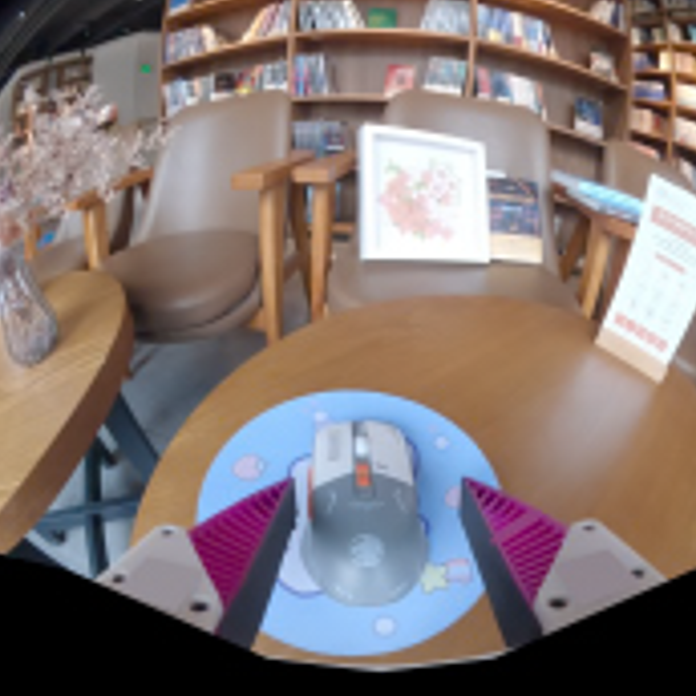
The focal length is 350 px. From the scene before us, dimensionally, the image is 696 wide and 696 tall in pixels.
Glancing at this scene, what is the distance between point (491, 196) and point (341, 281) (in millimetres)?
423

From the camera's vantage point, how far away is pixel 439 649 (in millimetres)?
132

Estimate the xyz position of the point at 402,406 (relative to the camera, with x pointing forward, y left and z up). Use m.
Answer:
(0.277, -0.043, -0.047)

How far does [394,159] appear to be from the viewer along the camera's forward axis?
658 mm

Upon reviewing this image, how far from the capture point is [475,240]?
71.4 centimetres

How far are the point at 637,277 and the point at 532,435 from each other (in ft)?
0.75

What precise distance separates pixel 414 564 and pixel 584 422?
20.7 cm

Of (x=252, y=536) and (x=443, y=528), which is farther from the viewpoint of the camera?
(x=443, y=528)

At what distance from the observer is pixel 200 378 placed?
1079mm

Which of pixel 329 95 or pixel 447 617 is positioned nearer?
pixel 447 617

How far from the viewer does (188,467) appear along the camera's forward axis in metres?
0.23

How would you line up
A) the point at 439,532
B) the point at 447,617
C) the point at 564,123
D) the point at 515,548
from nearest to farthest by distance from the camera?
the point at 515,548 → the point at 447,617 → the point at 439,532 → the point at 564,123

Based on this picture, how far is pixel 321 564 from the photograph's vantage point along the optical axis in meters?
0.15

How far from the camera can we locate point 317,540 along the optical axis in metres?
0.16

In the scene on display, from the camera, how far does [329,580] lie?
0.489ft

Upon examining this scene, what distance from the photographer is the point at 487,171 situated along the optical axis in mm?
743

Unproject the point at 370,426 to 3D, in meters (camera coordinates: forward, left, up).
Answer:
(0.228, -0.014, -0.052)

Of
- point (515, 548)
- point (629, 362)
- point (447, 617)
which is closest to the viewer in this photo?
point (515, 548)

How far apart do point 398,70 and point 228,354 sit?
5.414 ft

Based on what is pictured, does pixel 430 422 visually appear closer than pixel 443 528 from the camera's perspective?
No

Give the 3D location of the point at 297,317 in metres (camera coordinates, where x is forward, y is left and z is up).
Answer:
(1.339, 0.194, 0.115)

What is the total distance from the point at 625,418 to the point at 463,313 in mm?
216

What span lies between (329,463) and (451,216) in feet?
2.16
